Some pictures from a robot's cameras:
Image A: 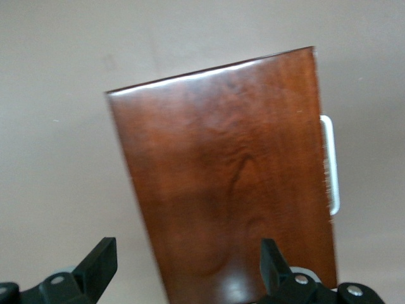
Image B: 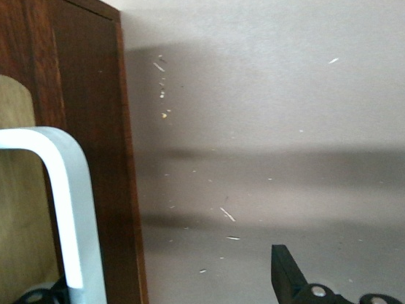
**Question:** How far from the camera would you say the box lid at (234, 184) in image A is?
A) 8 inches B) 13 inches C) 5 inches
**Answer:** B

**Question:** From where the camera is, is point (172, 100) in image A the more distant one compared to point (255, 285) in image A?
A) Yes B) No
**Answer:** B

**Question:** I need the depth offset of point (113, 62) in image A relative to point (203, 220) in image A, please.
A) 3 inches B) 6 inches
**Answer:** B

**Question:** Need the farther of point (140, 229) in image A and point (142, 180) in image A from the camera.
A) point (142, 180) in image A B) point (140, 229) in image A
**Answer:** B

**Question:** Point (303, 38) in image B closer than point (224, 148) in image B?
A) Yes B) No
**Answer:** A

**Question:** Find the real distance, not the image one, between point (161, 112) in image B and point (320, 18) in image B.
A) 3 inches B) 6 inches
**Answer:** B

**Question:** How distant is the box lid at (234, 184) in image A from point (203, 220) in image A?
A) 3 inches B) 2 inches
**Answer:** A

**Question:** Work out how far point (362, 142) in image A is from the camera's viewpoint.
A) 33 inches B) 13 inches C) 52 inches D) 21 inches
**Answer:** D

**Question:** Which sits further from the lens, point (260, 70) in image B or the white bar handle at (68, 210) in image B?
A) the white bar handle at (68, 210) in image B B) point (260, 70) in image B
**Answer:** B

